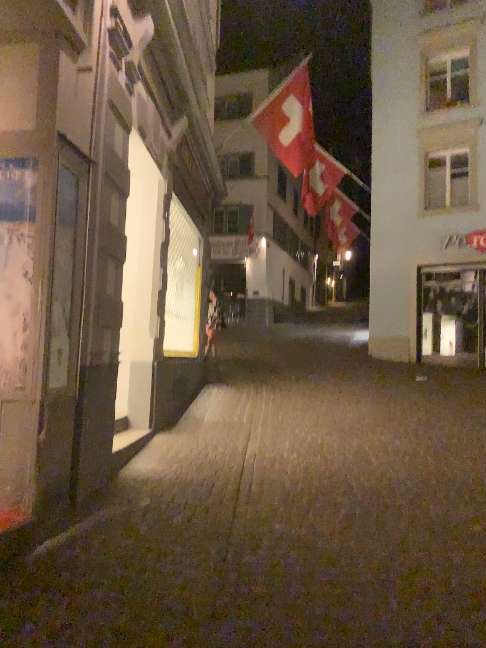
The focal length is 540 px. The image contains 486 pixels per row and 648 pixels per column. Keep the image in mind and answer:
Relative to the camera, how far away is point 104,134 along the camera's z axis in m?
3.97

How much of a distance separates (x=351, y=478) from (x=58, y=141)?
3540mm

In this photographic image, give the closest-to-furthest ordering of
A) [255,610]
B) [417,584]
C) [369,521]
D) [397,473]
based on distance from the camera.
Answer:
[255,610] → [417,584] → [369,521] → [397,473]

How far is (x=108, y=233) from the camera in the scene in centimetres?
408

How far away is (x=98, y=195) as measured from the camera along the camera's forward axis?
3893mm

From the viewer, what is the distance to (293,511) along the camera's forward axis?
3.96 meters

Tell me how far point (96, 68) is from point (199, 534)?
128 inches

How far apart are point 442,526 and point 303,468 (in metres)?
1.45

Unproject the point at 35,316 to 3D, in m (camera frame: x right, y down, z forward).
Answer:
(-1.27, 0.00, 3.32)

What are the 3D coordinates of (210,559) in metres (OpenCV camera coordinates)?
(-0.19, 1.43, 3.18)

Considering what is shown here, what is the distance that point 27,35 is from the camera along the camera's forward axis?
3.33m

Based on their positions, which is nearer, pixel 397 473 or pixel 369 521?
pixel 369 521

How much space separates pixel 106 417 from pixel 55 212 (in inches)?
66.1

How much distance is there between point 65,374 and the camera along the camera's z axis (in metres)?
3.54

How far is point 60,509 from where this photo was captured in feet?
11.4

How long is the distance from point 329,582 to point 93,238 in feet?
8.86

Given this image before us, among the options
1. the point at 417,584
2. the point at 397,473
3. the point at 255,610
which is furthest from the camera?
the point at 397,473

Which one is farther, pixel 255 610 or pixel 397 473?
pixel 397 473

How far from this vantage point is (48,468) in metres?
3.30

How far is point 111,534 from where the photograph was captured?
11.1 feet

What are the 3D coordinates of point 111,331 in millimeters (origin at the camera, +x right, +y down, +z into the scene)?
(-1016, 114, 4199)

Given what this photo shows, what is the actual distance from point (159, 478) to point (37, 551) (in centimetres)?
150

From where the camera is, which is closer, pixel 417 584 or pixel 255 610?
pixel 255 610
